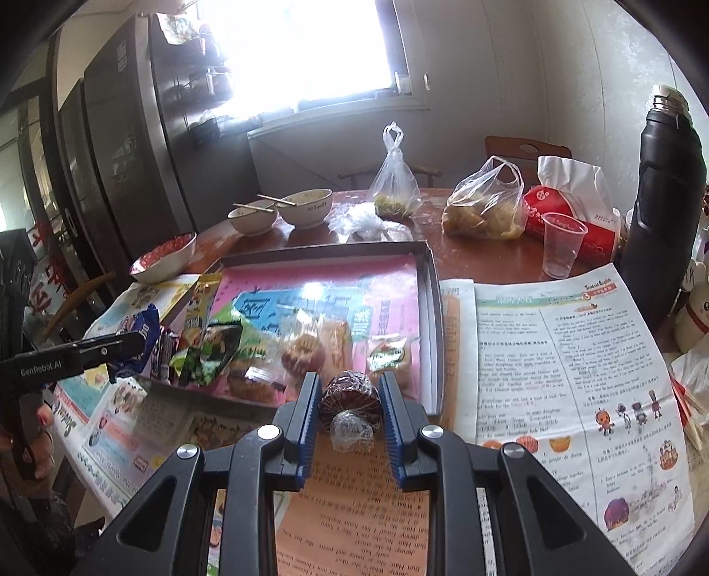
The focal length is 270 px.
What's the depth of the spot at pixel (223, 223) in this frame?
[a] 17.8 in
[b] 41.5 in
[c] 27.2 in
[c] 27.2 in

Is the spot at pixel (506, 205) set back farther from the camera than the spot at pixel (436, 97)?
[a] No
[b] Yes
[a] No

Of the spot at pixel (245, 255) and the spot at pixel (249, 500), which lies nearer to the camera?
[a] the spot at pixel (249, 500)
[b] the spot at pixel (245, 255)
[a] the spot at pixel (249, 500)

